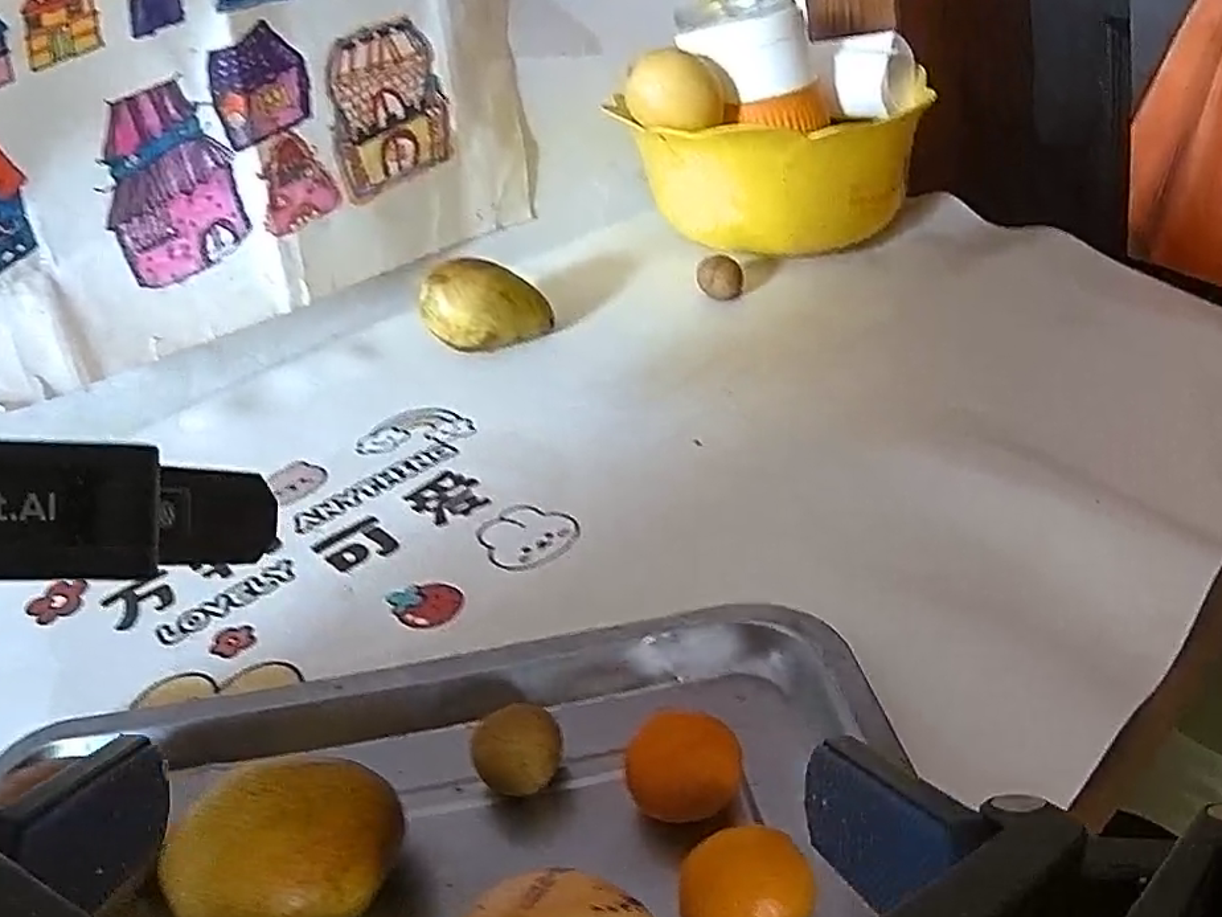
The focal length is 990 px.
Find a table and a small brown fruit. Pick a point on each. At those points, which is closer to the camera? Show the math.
Table: at (936, 338), depth ~ 48.4 cm
Small brown fruit: at (515, 749), depth ~ 29.0 cm
Comparison: 29.0 < 48.4
Closer to the camera: small brown fruit
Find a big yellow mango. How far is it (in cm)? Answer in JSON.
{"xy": [278, 851], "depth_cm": 24.2}
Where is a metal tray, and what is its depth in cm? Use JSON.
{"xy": [794, 639], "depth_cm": 31.1}
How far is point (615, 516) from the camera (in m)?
0.414
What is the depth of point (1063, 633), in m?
0.303
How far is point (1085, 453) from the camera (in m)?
0.383
